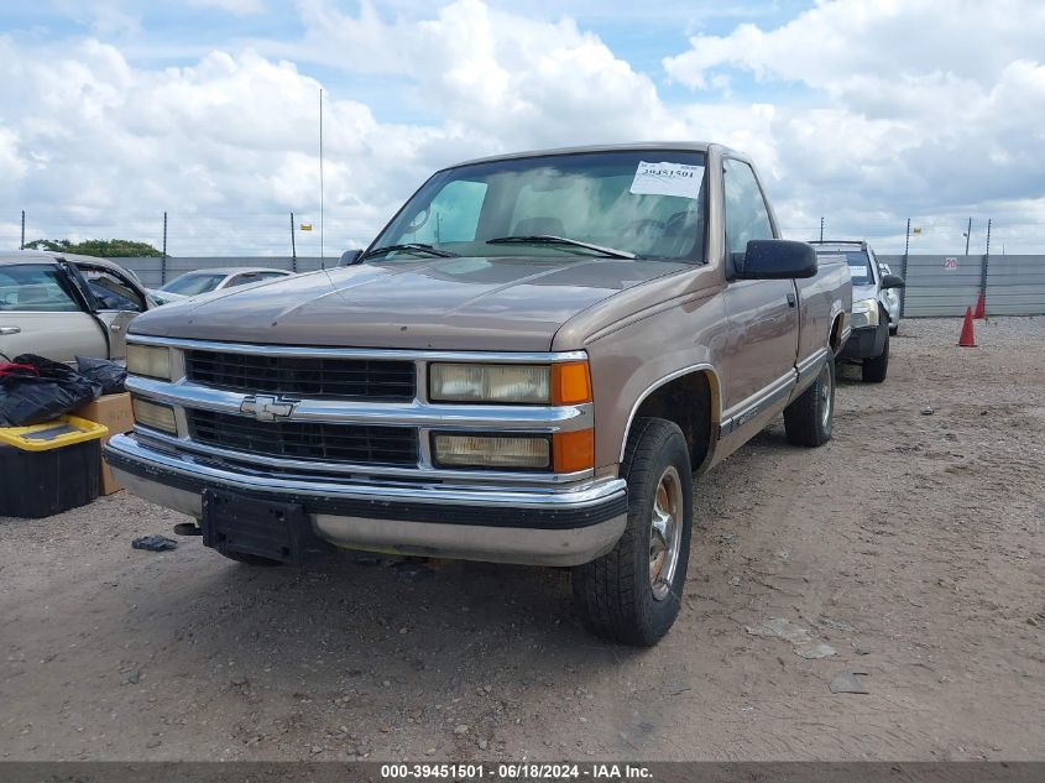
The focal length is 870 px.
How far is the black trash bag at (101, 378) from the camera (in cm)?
557.4
